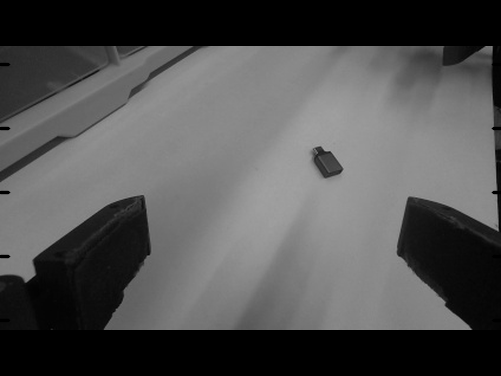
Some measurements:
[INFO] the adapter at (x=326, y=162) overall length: 3 cm
